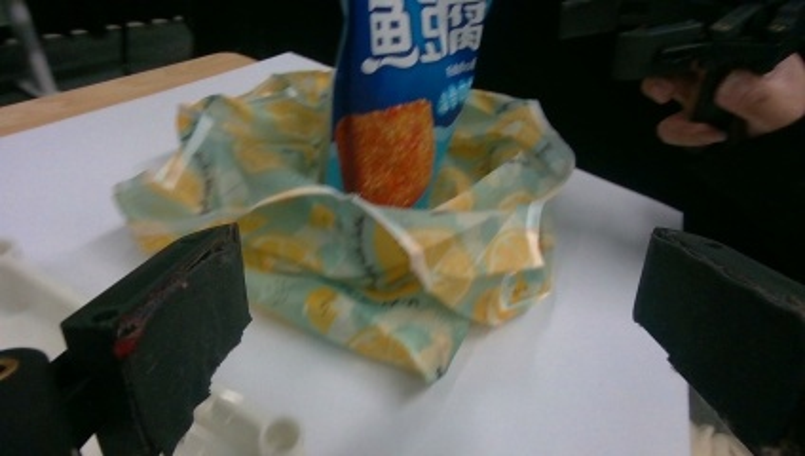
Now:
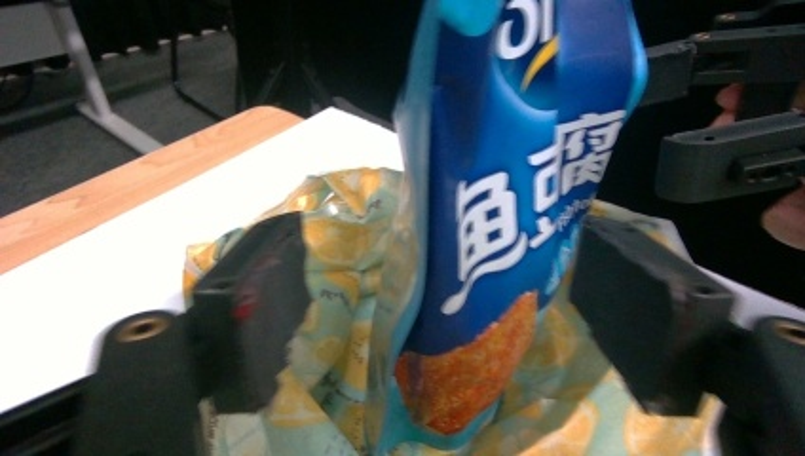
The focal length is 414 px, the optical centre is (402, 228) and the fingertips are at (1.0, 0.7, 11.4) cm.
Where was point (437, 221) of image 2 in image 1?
[355, 4]
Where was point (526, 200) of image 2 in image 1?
[417, 25]
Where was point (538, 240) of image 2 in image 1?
[426, 57]
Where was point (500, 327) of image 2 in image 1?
[403, 114]
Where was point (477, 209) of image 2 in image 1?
[383, 16]
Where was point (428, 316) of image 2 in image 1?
[353, 76]
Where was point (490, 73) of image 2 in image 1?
out of view
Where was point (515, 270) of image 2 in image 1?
[411, 72]
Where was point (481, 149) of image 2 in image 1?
out of view
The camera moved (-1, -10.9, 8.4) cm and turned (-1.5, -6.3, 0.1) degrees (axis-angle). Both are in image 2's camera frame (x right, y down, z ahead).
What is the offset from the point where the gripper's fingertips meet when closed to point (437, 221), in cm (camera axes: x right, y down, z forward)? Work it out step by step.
In image 1: (355, 4)
Lens distortion: small
Corrected for the turn = (355, 4) rotated by (1.5, 6.3, -0.1) degrees = (400, -9)
Parallax in y = -9 - 221 = -230 px
Pixels from centre = -9 - 228 = -237 px
Depth = (focal length · move down - pixels from centre · move ahead) / parallax = (414 · (-10.9) - (-237) · 8.4) / (-230) = (-4512.6 - (-1990.8)) / (-230) = -2521.8 / (-230) = 11.0 cm
Right of the camera = (x - centre x) · depth / focal length = (437 - 402) · 11.0 / 414 = 0.9 cm
Down from the camera = (y - centre y) · depth / focal length = (221 - 228) · 11.0 / 414 = -0.2 cm
Offset = (right, down, depth) - fingertips = (0.9, -0.2, 11.0) - (1.0, 0.7, 11.4) = (-0.1, -0.9, -0.4) cm
Would the fingertips close on that exact spot? yes
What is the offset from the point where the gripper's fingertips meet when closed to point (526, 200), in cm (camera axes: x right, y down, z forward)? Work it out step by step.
In image 1: (417, 25)
Lens distortion: small
Corrected for the turn = (417, 25) rotated by (1.5, 6.3, -0.1) degrees = (463, 9)
Parallax in y = 9 - 200 = -191 px
Pixels from centre = 9 - 228 = -219 px
Depth = (focal length · move down - pixels from centre · move ahead) / parallax = (414 · (-10.9) - (-219) · 8.4) / (-191) = (-4512.6 - (-1839.6)) / (-191) = -2673 / (-191) = 14.0 cm
Right of the camera = (x - centre x) · depth / focal length = (526 - 402) · 14.0 / 414 = 4.2 cm
Down from the camera = (y - centre y) · depth / focal length = (200 - 228) · 14.0 / 414 = -0.9 cm
Offset = (right, down, depth) - fingertips = (4.2, -0.9, 14.0) - (1.0, 0.7, 11.4) = (3.2, -1.6, 2.6) cm
Would the fingertips close on that exact spot? no
